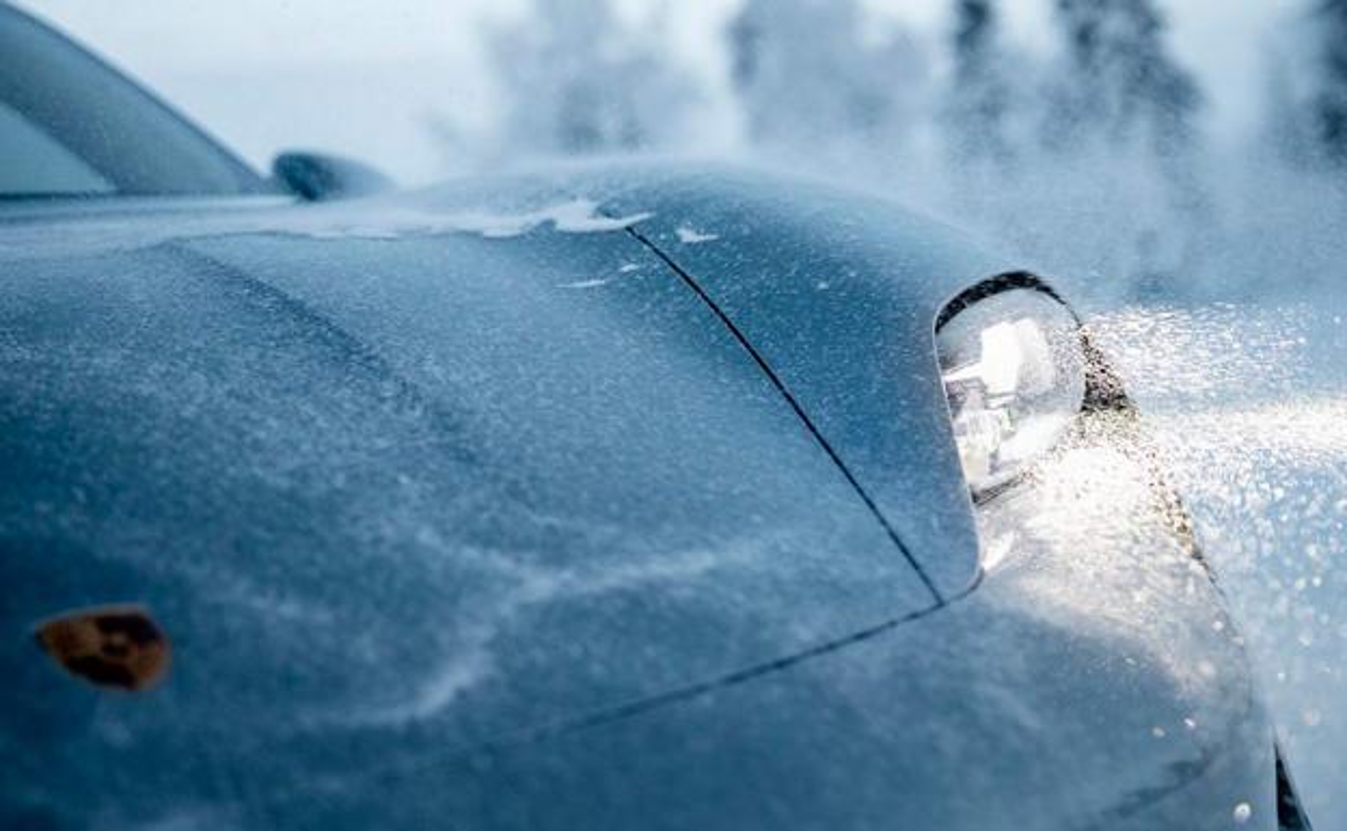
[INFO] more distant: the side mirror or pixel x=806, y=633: the side mirror
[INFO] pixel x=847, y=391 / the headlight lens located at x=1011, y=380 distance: 0.18 m
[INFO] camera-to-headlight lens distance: 1.70 m
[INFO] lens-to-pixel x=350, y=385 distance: 1.52 m
